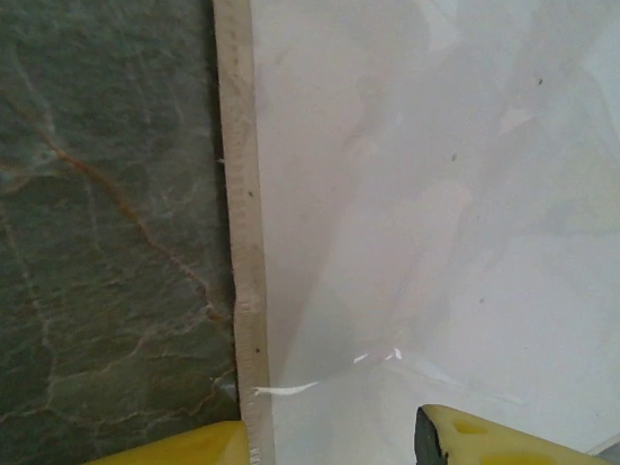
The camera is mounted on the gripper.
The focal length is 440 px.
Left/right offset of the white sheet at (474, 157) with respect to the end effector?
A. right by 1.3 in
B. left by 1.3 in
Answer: A
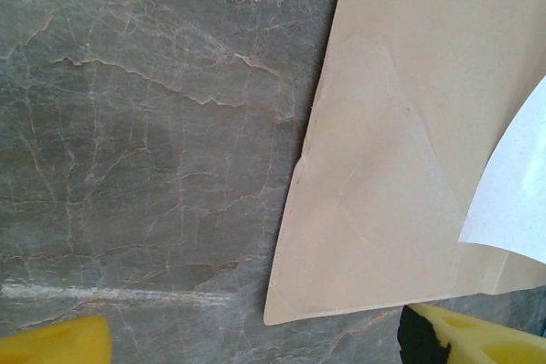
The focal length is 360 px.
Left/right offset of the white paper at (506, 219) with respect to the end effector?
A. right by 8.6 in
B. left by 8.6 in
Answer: A
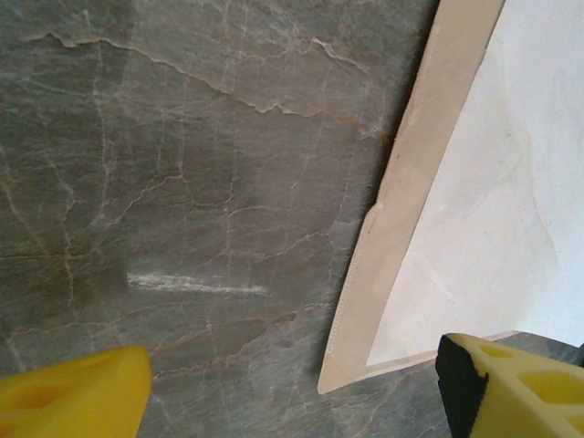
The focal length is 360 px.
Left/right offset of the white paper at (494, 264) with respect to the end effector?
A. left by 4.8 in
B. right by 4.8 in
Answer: B
